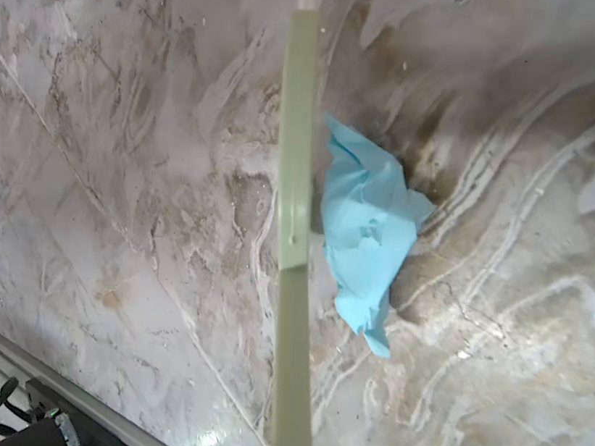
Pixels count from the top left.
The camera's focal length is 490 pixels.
### Would you say the point at (345,276) or the point at (260,253) is farther from the camera?
[a] the point at (345,276)
[b] the point at (260,253)
b

### Give the depth of the point at (367,386) relative to the camera.
[a] 0.09 m
[b] 0.22 m
[c] 0.06 m
[d] 0.14 m
b

### Does the point at (326,390) sit beyond the 0.5 m mark from the camera?
[a] Yes
[b] No
b

### Is the point at (138,305) less than 0.5 m away from where the picture was taken?
[a] No
[b] Yes
b

### depth of the point at (176,358)
[a] 0.33 m
[b] 0.20 m
[c] 0.12 m
[d] 0.08 m
a

### Need depth of the point at (198,353) from the camera.
[a] 0.58 m
[b] 0.31 m
b

### Tell me the distance between the point at (345,276) and the point at (198,353).
[a] 0.06 m
[b] 0.16 m
[c] 0.10 m
[d] 0.26 m
b

